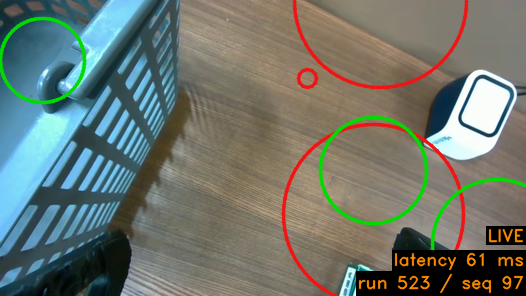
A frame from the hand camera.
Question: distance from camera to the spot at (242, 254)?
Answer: roughly 36.5cm

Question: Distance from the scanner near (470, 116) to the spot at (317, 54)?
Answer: roughly 25.8cm

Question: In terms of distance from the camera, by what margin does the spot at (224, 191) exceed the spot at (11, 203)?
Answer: roughly 27.4cm

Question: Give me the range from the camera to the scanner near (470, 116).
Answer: roughly 40.4cm

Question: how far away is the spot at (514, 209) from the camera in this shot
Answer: roughly 46.7cm

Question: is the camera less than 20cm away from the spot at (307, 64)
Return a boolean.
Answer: false

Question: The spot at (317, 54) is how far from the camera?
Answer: roughly 45.9cm

